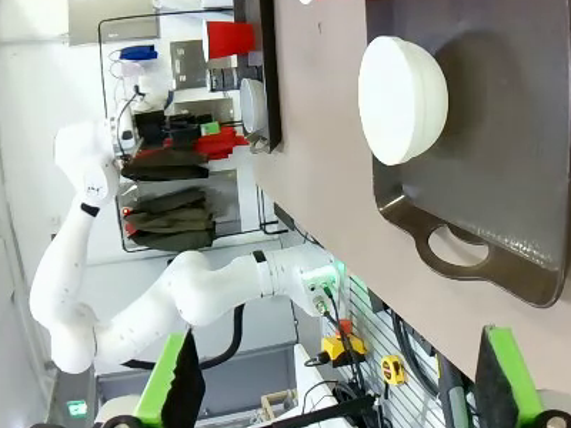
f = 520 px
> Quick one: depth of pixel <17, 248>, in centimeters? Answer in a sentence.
From the viewpoint of this photo, pixel <17, 248> is 439.1 cm away.
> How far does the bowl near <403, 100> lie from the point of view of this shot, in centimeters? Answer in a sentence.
The z-distance from the camera to the bowl near <403, 100> is 39.7 cm.
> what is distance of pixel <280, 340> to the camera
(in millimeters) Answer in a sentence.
Pixel <280, 340> appears at a camera distance of 5356 mm.
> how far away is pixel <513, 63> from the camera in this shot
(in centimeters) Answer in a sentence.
From the lens, pixel <513, 63> is about 33.6 cm away.
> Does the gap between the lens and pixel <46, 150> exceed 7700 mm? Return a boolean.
False
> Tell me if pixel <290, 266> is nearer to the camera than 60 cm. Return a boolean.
False
